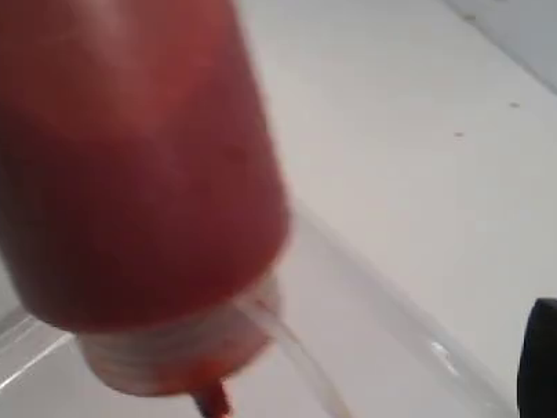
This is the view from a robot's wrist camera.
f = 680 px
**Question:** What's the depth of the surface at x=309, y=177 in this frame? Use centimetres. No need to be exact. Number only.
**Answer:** 39

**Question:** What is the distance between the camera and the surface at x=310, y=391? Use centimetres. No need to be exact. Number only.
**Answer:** 32

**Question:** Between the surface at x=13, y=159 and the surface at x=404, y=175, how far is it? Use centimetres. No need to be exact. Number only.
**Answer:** 33

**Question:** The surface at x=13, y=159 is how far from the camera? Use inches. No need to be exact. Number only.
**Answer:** 4

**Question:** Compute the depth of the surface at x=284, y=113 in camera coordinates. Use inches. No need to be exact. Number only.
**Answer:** 16

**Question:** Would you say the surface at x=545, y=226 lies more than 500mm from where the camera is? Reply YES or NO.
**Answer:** NO

